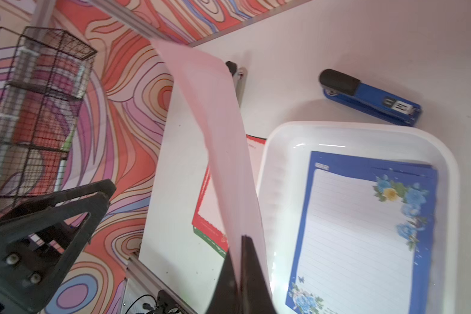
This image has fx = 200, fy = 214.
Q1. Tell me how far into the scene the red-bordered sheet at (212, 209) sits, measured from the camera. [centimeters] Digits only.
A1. 51.5

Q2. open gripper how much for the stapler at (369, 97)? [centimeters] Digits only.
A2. 4.3

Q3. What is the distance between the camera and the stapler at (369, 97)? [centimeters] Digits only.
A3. 31.5

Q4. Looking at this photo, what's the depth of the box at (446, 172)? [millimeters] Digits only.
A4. 235

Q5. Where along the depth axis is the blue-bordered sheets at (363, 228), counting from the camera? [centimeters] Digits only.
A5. 31.5

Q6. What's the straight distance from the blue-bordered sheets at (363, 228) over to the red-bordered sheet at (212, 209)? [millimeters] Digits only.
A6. 339

